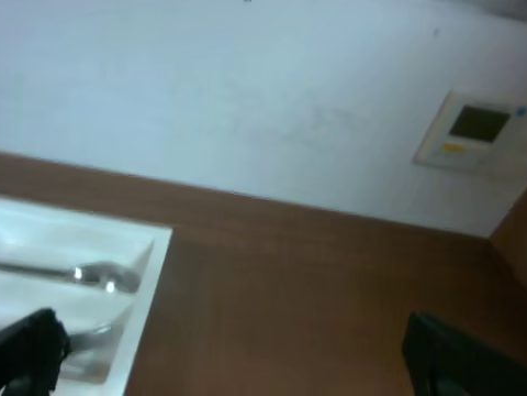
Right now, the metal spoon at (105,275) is 0.389m from the gripper tips.
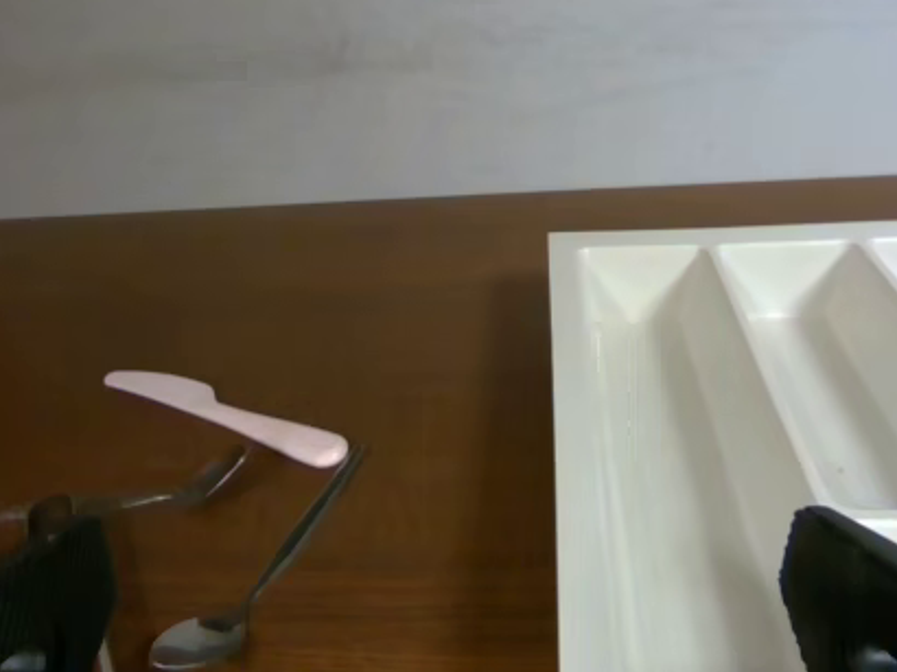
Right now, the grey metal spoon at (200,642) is 0.219m from the gripper tips.
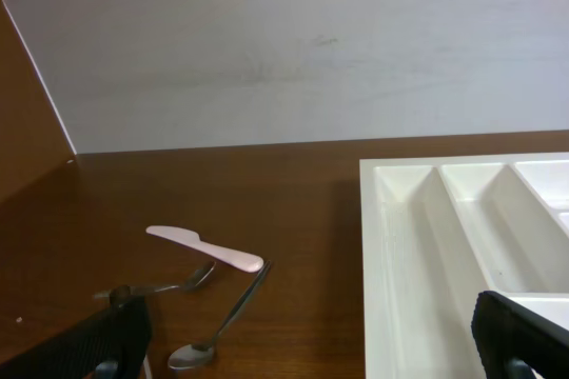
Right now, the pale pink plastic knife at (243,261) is 0.278m from the gripper tips.
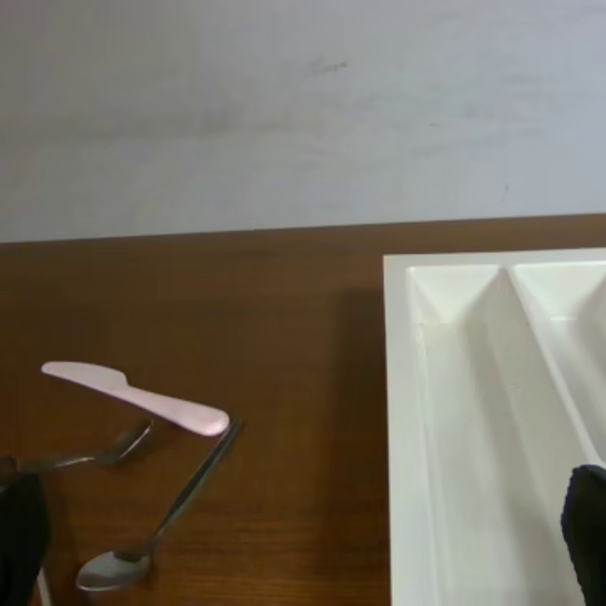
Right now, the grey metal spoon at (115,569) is 0.219m from the gripper tips.
